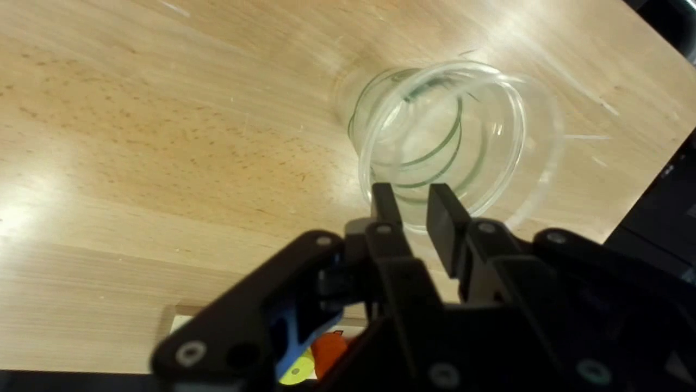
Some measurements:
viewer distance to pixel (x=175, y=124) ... 288 mm
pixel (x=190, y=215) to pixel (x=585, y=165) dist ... 413 mm
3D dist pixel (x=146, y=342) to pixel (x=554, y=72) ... 452 mm
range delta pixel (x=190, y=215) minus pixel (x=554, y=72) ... -52 mm
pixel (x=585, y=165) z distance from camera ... 444 mm
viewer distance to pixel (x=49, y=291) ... 316 mm
